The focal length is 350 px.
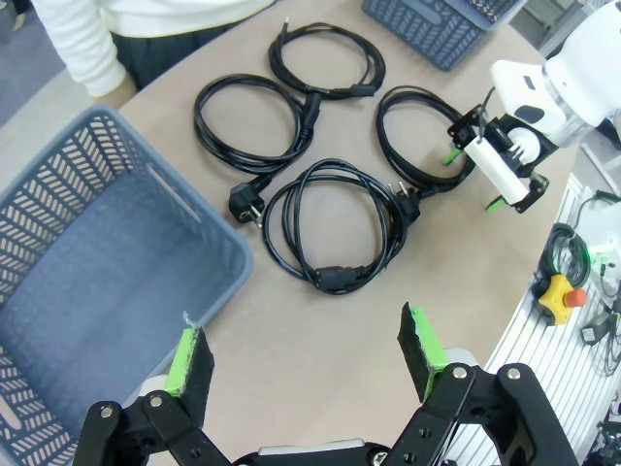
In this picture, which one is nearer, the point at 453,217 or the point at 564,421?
the point at 453,217

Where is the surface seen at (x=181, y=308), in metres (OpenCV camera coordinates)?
(-0.143, 0.076, 0.364)

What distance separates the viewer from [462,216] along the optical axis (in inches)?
18.24

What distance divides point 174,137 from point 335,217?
22.9 centimetres

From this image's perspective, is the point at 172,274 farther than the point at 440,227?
No

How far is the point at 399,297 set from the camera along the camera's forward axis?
0.416 meters

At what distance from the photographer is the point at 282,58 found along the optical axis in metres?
0.476

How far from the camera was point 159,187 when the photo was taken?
33.3cm

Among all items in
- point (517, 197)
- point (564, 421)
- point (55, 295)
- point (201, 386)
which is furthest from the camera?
point (564, 421)

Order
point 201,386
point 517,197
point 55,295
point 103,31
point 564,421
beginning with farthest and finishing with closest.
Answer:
point 564,421
point 103,31
point 55,295
point 517,197
point 201,386

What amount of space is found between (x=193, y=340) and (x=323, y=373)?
0.283 m

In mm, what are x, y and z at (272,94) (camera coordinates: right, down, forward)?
(-56, -198, 455)

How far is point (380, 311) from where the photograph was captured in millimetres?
407

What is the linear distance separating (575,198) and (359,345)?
0.744m

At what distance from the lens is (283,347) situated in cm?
37.6

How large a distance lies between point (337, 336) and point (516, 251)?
0.304 metres

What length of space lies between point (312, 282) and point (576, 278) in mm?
649

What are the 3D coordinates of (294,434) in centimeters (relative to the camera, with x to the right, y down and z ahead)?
(-2.0, 21.9, 35.2)

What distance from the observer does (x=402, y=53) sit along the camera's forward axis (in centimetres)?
52.5

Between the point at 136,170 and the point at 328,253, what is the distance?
9.55 inches

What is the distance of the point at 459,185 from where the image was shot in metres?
0.475

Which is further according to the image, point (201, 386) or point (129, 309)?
point (129, 309)

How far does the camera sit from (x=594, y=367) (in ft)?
2.031
